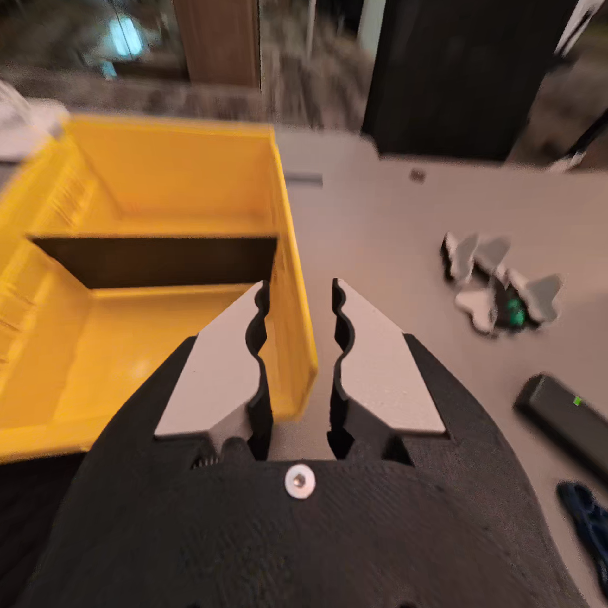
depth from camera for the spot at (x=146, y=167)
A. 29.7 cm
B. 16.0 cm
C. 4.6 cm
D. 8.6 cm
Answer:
A.
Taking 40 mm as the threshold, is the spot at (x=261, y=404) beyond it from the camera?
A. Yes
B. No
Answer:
A.
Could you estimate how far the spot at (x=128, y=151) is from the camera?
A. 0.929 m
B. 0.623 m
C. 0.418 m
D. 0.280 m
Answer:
D.
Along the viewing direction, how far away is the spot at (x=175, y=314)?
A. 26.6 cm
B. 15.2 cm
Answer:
A.
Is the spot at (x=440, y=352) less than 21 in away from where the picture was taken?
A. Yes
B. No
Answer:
A.
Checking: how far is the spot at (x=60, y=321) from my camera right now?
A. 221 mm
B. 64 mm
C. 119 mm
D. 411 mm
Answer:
A.
